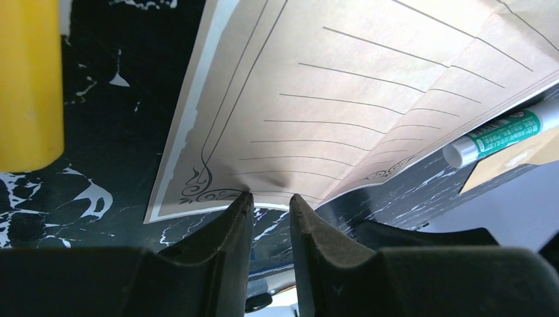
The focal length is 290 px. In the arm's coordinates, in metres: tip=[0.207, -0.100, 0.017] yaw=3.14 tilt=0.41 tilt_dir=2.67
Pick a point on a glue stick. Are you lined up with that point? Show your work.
Glue stick: pixel (515, 127)
Spot straight below the gripper: (267, 189)
Offset right in the picture ≈ 0.170 m
Offset up in the picture ≈ -0.012 m, after correcting for the viewing angle (in raw pixels, the point is above the landing spot)
Picture right, in the arm's axes = (cos(yaw), sin(yaw)) = (cos(3.14), sin(3.14)) = (-1.000, 0.002)
Picture up, in the arm's axes = (-sin(yaw), cos(yaw)) = (-0.002, -1.000)
Move = offset right × picture right + offset up × picture up = 0.170 × (-1.000, 0.002) + (-0.012) × (-0.002, -1.000) = (-0.170, 0.012) m
New position = tip + move = (0.207, -0.100) + (-0.170, 0.012) = (0.037, -0.088) m
Length of the move = √((-0.170)² + 0.012²) = 0.170 m
Lined up (within 0.02 m)? 0.170 ≥ 0.02, so no
